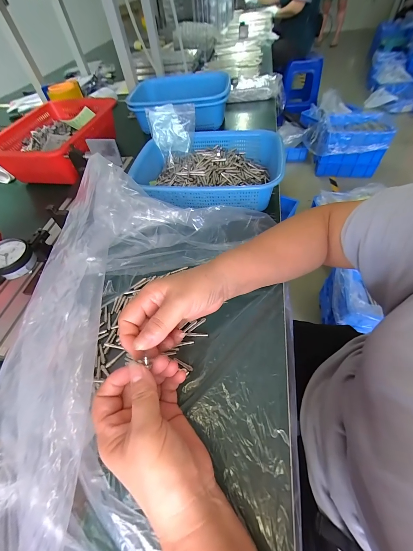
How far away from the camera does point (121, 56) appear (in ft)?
2.29

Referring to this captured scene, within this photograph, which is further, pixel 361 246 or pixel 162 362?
pixel 361 246

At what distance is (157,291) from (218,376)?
5.03 inches

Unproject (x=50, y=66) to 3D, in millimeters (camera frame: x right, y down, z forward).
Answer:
(-688, -921, 1017)

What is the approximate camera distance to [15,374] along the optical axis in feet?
0.65

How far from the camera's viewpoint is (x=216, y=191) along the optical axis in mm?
385

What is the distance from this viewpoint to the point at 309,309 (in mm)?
1105

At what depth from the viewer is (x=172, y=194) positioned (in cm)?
39.4

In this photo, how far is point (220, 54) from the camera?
4.147 feet

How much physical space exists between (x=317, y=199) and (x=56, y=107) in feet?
3.85

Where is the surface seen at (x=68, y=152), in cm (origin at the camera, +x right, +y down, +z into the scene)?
(-28.6, -25.5, 48.0)

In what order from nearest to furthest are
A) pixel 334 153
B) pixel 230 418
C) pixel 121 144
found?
1. pixel 230 418
2. pixel 121 144
3. pixel 334 153

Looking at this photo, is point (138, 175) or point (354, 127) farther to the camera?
point (354, 127)

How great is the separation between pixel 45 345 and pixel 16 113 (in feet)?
3.90

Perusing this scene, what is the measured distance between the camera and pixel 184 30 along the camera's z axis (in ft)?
4.27

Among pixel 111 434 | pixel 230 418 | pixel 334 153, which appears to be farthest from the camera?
pixel 334 153

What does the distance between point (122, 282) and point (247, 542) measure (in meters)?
0.32

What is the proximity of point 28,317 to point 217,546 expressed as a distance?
0.24 meters

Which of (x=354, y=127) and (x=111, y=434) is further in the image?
(x=354, y=127)

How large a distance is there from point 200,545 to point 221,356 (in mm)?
158

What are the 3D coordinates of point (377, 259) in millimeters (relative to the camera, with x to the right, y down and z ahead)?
(205, -19, 277)

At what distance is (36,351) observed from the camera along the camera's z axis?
0.678 ft

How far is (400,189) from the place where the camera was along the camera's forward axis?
257 millimetres
